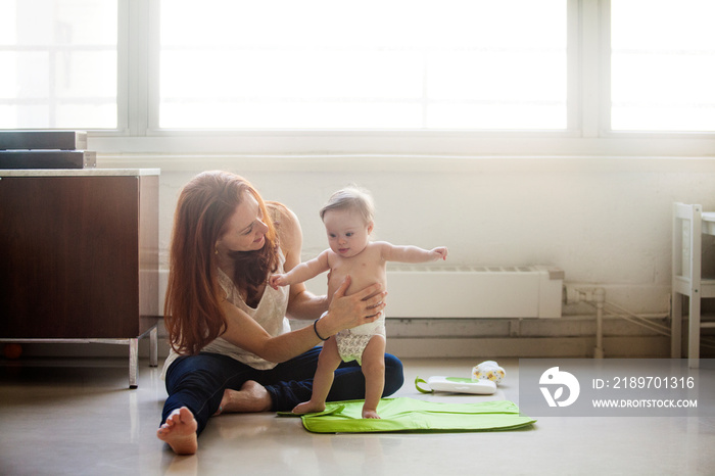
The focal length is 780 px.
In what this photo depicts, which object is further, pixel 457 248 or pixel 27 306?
pixel 457 248

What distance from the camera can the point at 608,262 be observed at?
11.5 ft

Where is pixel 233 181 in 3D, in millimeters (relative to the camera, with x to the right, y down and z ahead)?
(-386, -176, 2439)

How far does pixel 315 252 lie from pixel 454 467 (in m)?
1.62

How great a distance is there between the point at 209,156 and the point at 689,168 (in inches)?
82.9

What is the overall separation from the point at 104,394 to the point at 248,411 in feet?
2.08

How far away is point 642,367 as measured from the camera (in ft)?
10.6

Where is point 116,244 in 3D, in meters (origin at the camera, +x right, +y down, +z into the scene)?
(-0.88, 0.02, 2.85)

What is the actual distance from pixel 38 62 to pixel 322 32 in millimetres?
1262

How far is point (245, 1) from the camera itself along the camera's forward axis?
11.5 ft

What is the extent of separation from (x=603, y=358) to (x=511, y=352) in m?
0.40

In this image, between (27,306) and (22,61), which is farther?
(22,61)

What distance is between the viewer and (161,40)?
3506mm

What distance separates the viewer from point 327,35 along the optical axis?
11.5 ft

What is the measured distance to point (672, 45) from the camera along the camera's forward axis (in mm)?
3533

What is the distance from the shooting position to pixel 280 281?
94.5 inches

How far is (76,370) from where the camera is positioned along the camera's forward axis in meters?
3.21

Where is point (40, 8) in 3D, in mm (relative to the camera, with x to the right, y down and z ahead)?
(-1394, -1008, 3445)

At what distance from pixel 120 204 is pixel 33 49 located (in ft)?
3.61

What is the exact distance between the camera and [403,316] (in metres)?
3.35
